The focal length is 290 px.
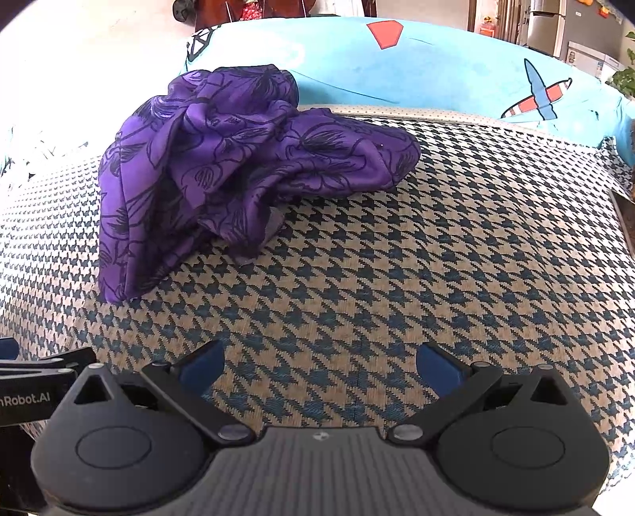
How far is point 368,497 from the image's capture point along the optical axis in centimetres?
3.9

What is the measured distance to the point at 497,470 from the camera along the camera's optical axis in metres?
0.04

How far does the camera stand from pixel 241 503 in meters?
0.04

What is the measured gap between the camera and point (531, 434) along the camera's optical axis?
0.148 feet

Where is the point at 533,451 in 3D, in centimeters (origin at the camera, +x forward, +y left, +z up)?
(4.0, -4.4, -3.6)

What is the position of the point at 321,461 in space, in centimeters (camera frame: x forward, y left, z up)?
(4.8, 0.0, -3.5)

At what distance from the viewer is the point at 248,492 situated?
39mm

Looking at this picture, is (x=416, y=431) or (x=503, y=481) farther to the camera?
(x=416, y=431)

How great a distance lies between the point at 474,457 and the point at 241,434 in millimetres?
48

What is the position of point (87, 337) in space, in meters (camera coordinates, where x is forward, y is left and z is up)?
(0.230, 0.238, -0.064)

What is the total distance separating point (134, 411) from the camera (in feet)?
0.18

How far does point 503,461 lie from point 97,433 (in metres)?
0.08

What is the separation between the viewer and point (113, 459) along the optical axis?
1.52 inches

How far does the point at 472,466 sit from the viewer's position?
41 millimetres

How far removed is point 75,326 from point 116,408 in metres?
0.28

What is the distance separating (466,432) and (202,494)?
2.11 inches

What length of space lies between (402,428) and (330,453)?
0.058 feet

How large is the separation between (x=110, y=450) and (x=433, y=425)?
70 millimetres

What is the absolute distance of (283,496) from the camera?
3.9cm
